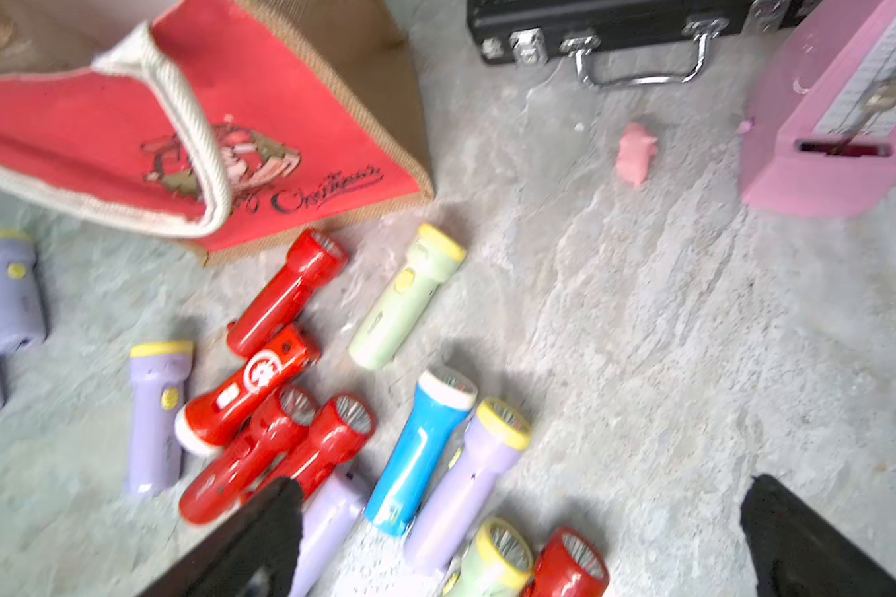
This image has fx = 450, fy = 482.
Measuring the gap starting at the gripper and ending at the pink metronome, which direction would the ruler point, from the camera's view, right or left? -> Right.
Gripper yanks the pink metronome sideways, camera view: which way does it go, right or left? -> Left.
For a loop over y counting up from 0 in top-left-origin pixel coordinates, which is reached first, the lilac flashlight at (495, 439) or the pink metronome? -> The pink metronome.
